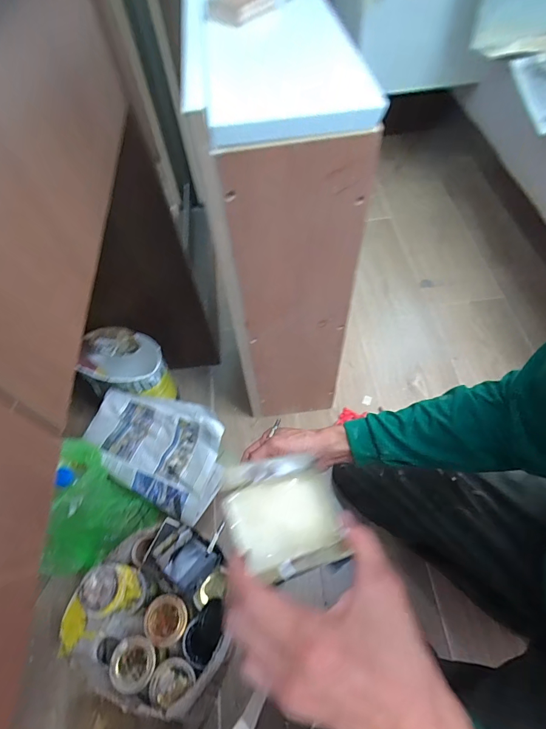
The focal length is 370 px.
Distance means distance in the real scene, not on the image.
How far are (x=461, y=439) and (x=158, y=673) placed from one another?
56.1 centimetres

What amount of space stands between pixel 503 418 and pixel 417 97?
3.261ft

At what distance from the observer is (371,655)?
0.18 meters

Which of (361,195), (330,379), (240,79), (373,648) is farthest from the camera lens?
(330,379)

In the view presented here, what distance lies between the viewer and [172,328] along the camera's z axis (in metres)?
0.88

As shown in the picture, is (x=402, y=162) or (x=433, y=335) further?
(x=402, y=162)

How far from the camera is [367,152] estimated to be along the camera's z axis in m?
0.39

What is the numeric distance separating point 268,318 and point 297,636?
46.1 cm

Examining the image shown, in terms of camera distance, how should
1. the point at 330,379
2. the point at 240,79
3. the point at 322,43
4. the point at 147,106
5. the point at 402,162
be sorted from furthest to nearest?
the point at 402,162 > the point at 147,106 > the point at 330,379 > the point at 240,79 > the point at 322,43

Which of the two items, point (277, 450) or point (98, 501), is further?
point (98, 501)

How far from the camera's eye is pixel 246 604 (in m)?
0.20

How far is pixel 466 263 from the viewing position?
106.7cm

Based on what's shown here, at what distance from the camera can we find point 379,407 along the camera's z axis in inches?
33.29

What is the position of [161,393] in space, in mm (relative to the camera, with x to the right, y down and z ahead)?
(-234, 64, 771)

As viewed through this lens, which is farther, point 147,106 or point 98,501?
point 147,106

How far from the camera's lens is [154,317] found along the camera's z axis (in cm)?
84.3

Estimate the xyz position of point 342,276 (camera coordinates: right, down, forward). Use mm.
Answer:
(100, -123, 548)

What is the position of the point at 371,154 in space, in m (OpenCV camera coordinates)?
(0.100, -0.210, 0.397)

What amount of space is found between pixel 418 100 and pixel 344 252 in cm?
82.5

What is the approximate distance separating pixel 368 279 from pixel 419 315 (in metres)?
0.16

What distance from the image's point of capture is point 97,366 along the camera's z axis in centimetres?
72.5

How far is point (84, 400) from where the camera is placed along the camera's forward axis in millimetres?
847

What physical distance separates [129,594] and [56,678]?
23.4 cm
